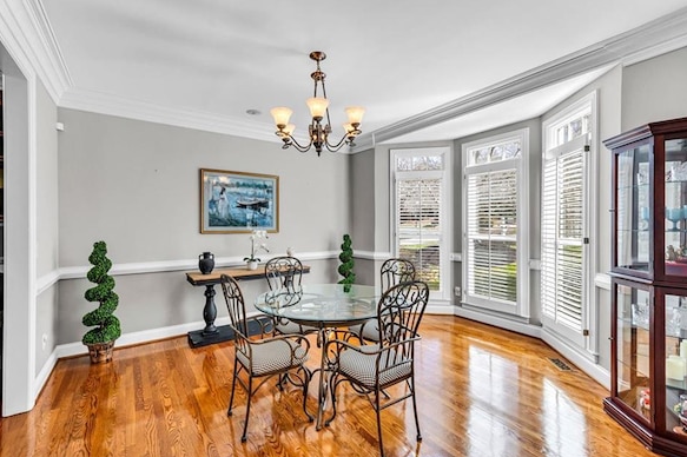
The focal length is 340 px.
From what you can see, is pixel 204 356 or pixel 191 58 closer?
pixel 191 58

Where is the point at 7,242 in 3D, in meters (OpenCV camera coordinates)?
(-2.43, 0.10, 2.40)

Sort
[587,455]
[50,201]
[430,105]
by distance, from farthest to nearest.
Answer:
[430,105] > [50,201] > [587,455]

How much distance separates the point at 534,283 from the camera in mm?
4174

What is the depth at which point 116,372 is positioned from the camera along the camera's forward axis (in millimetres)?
3094

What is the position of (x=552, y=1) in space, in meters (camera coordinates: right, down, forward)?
(1.29, -1.41, 2.19)

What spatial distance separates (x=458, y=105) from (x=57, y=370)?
486cm

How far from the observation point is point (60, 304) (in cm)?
339

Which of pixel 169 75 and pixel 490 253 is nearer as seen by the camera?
pixel 169 75

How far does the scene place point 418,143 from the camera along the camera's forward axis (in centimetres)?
518

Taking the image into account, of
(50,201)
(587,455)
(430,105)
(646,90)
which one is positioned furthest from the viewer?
(430,105)

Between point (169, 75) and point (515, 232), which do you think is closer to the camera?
point (169, 75)

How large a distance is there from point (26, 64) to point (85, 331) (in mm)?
2555

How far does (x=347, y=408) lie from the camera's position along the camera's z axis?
254 centimetres

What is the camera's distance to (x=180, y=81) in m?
3.28

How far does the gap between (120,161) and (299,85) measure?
2147 millimetres

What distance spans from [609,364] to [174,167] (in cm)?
473

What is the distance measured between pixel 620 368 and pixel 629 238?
95 cm

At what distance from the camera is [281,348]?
8.00 feet

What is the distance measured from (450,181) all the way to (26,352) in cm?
493

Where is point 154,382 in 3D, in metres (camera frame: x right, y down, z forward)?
(-1.64, 1.34, 2.92)

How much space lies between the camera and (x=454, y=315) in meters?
5.07

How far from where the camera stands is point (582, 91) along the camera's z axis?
3.23 metres
